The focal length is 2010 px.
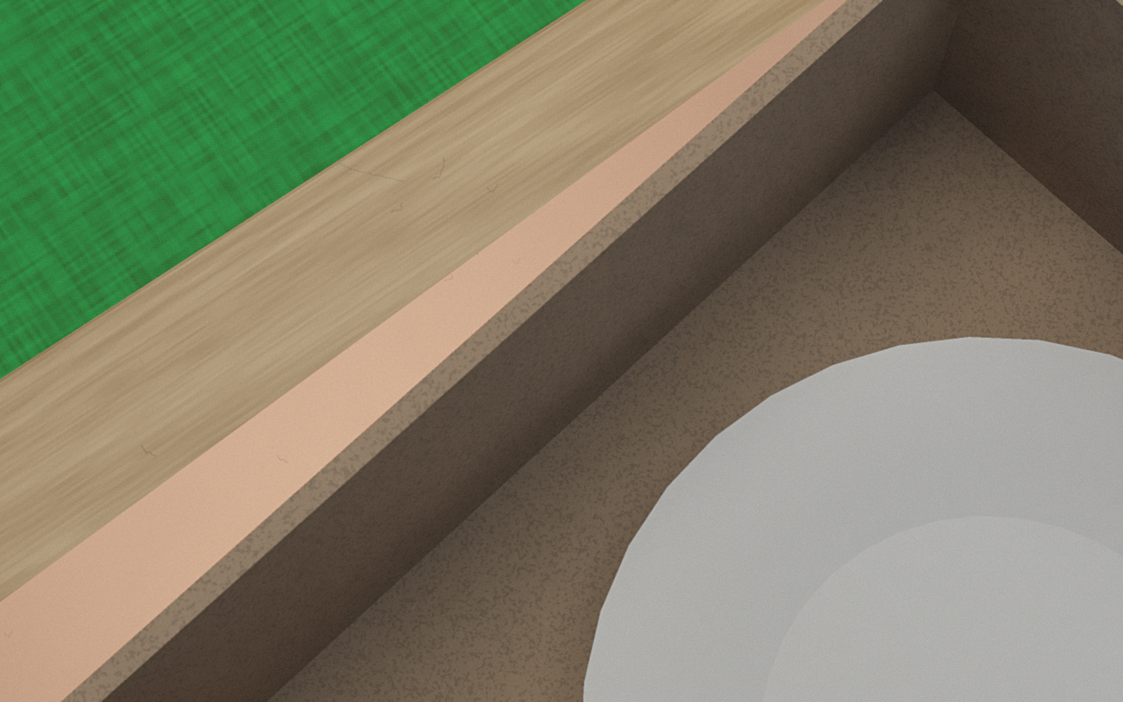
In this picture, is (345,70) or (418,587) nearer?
(418,587)

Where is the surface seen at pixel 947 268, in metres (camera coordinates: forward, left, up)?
(0.658, -0.126, 0.027)

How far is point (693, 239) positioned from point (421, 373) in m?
0.111

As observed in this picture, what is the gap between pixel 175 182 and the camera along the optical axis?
54.99 inches

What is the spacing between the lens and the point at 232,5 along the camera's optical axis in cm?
144.3

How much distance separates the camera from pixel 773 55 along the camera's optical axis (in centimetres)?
69.0

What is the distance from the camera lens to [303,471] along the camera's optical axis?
2.111 ft

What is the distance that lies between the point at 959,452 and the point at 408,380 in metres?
0.177

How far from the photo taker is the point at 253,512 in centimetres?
63.9

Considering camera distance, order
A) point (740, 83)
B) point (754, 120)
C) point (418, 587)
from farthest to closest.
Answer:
1. point (740, 83)
2. point (418, 587)
3. point (754, 120)

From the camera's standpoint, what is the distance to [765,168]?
0.596m

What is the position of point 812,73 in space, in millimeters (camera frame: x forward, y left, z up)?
(562, -70, 78)

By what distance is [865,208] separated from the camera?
666 mm

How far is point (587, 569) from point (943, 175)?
179 millimetres

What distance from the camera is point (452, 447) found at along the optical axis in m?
0.566

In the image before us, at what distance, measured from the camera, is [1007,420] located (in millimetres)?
626

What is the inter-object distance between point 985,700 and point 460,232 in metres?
0.227

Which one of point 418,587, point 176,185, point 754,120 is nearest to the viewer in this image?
point 754,120

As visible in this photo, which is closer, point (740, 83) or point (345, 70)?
point (740, 83)

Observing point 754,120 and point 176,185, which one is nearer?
point 754,120

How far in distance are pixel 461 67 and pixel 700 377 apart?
810 mm

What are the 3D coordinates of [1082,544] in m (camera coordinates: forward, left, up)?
(0.622, -0.161, -0.060)

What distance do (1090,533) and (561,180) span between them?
207mm
